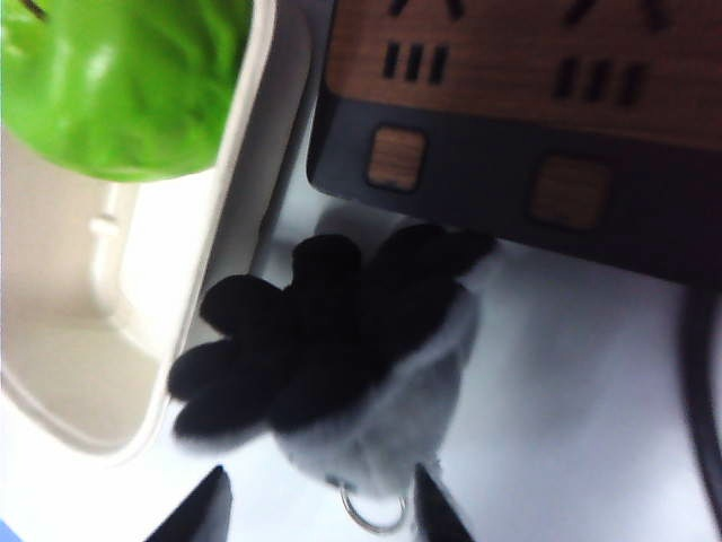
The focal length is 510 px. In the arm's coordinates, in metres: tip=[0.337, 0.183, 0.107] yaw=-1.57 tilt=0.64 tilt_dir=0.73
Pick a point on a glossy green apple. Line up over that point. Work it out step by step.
Glossy green apple: pixel (119, 87)
Where the gripper would land: (330, 461)
Offset right in the picture ≈ -0.059 m
Offset up in the picture ≈ 0.076 m
Picture right, in the arm's axes = (cos(yaw), sin(yaw)) = (cos(-1.57), sin(-1.57)) = (0.001, -1.000)
Picture up, in the arm's axes = (-sin(yaw), cos(yaw)) = (1.000, 0.001)
Move = offset right × picture right + offset up × picture up = -0.059 × (0.001, -1.000) + 0.076 × (1.000, 0.001) = (0.076, 0.059) m
New position = tip + move = (0.337, 0.183) + (0.076, 0.059) = (0.413, 0.242) m
Distance to move = √(0.076² + 0.059²) = 0.096 m
Already lined up (within 0.02 m)? 0.096 ≥ 0.02, so no
